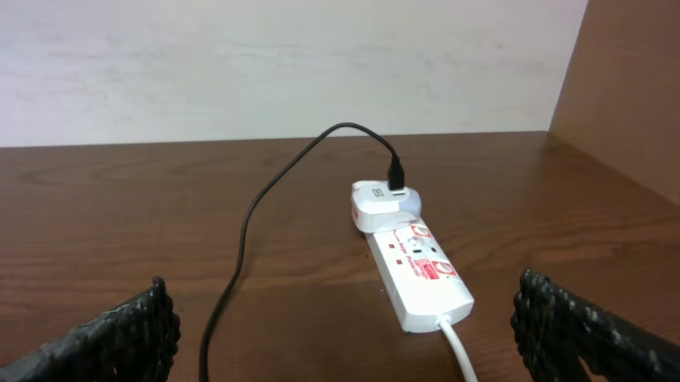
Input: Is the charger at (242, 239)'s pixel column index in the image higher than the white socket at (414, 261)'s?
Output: No
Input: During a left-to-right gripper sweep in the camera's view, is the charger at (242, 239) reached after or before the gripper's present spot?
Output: Before
